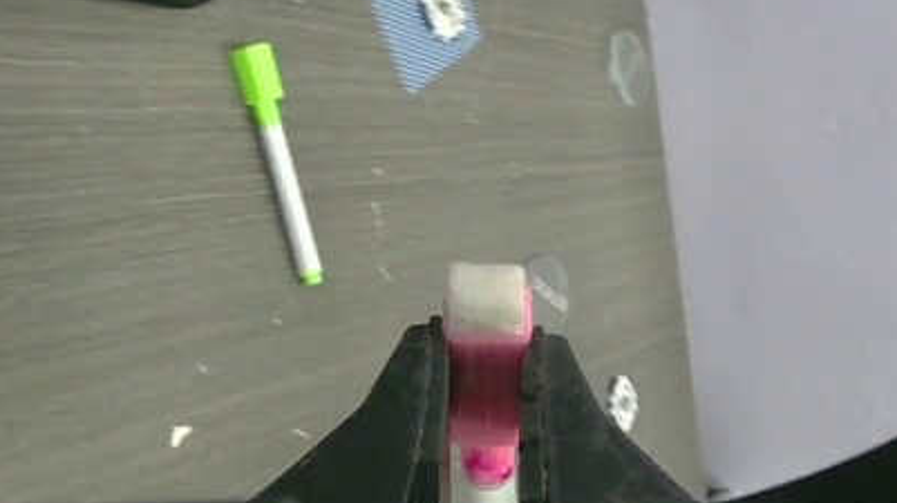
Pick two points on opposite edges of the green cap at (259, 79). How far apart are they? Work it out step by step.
Actual size ~ 3.4 cm
Edges: (249, 46), (274, 125)
Apparent size = sqrt((274 - 249)**2 + (125 - 46)**2) = 83 px
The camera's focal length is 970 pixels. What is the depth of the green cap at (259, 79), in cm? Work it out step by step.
Distance from the camera = focal length * actual size / apparent size = 970 * 3.4 / 83 = 39.7 cm
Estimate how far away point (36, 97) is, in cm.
33.3
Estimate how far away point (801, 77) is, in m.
0.76
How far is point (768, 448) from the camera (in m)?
0.80
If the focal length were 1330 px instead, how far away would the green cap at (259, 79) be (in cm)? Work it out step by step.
Distance from the camera = focal length * actual size / apparent size = 1330 * 3.4 / 83 = 54.5 cm
